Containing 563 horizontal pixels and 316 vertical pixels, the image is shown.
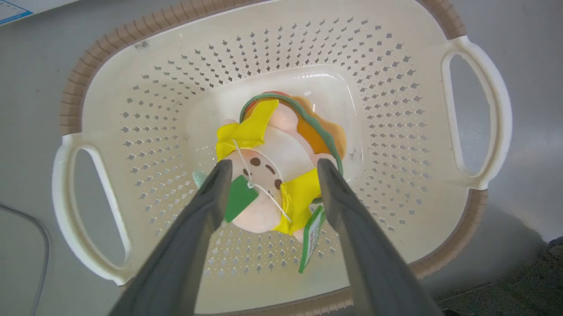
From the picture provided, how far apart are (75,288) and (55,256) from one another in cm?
6.2

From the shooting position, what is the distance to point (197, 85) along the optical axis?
267 millimetres

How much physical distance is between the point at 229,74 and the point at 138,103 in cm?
11.1

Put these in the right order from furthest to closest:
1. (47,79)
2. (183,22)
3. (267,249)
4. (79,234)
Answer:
(47,79) → (267,249) → (183,22) → (79,234)

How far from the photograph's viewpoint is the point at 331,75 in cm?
30.2

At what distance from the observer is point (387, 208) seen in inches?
9.78

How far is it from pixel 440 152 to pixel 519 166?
273 mm

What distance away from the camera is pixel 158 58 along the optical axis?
0.185 metres

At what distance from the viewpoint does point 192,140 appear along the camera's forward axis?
0.293 m

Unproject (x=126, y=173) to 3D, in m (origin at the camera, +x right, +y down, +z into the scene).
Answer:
(-0.133, 0.018, 0.187)

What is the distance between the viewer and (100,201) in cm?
32.5

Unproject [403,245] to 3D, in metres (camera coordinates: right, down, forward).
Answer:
(0.114, 0.084, 0.194)

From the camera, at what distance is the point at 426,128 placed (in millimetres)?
214

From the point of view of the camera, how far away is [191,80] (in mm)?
251

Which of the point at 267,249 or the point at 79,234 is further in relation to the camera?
the point at 267,249

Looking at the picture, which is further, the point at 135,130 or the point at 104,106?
the point at 135,130

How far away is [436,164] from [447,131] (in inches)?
1.37

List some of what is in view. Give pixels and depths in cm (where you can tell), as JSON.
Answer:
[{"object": "plush toy", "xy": [282, 149]}, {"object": "basket", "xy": [110, 48], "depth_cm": 15.0}]
